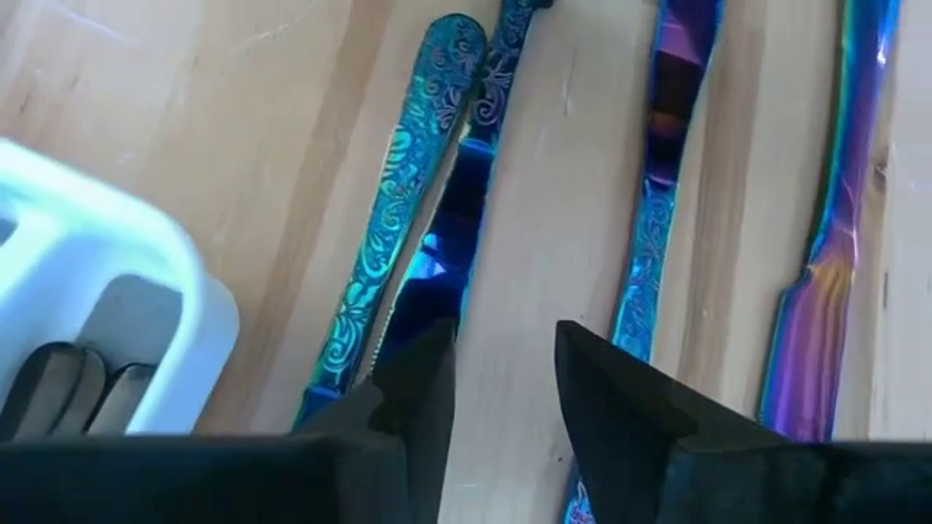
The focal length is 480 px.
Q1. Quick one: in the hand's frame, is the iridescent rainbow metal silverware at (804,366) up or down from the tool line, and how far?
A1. down: 2.1 cm

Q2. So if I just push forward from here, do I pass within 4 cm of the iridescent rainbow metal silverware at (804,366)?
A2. no

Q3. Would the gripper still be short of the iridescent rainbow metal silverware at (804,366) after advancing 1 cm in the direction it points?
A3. yes

